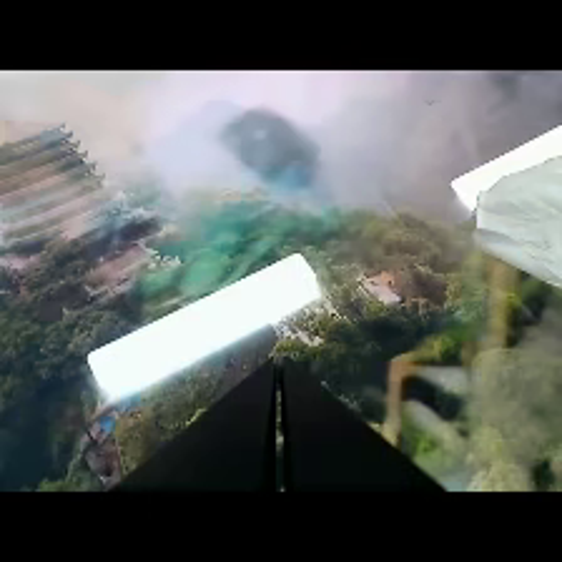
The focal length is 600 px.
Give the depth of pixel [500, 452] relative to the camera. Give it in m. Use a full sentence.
Pixel [500, 452] sits 0.504 meters from the camera.
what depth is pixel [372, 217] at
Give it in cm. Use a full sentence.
The camera sees pixel [372, 217] at a depth of 61.0 centimeters.
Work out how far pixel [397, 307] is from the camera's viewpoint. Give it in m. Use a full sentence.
Pixel [397, 307] sits 0.560 meters from the camera.
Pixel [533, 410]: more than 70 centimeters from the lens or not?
Nope
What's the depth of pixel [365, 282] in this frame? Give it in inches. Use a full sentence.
Pixel [365, 282] appears at a camera distance of 22.4 inches.
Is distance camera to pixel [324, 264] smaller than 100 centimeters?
Yep
